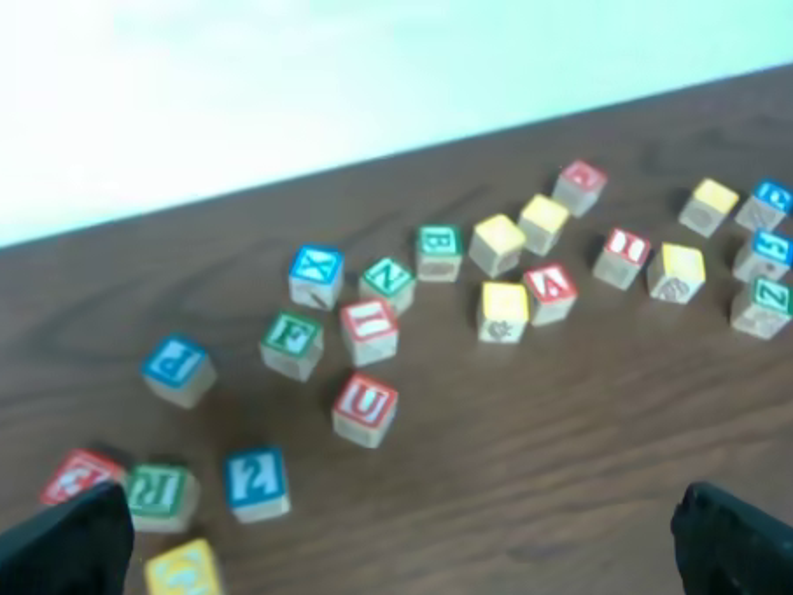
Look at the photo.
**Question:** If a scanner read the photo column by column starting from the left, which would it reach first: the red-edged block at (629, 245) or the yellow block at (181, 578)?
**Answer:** the yellow block

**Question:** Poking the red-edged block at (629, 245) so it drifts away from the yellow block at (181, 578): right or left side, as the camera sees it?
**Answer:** left

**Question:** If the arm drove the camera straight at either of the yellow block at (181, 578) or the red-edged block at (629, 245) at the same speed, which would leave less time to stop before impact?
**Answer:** the yellow block

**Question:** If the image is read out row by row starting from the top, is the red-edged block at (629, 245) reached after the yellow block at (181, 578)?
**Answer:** no

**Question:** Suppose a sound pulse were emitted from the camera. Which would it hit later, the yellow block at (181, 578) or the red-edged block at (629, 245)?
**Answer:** the red-edged block

